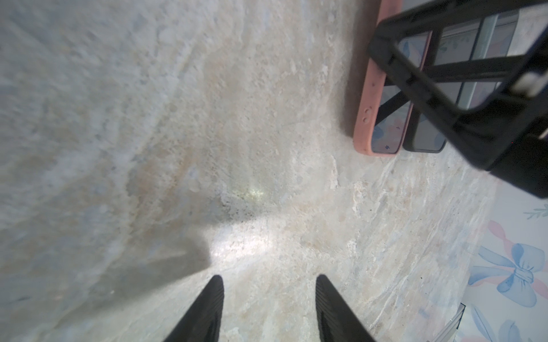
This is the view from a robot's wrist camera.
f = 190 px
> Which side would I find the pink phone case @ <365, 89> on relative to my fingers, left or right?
Right.
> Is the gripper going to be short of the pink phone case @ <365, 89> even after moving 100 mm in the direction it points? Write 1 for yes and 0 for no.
0
